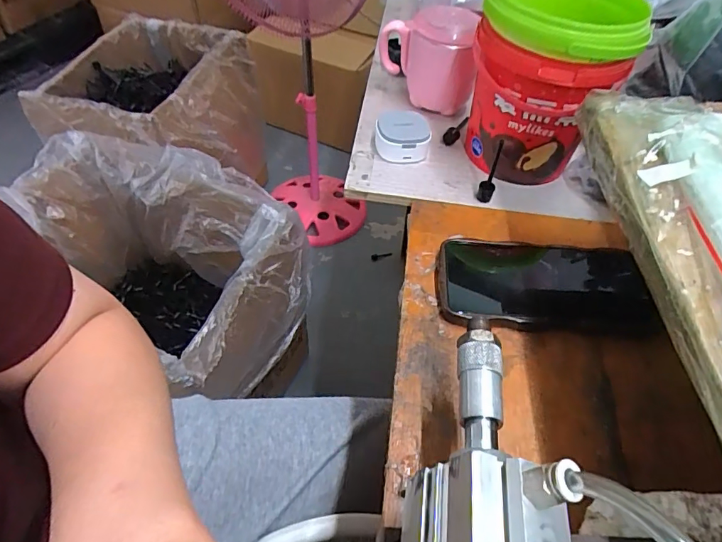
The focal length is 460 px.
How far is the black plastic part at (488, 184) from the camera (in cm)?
41.8
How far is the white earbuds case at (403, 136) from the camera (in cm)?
46.7
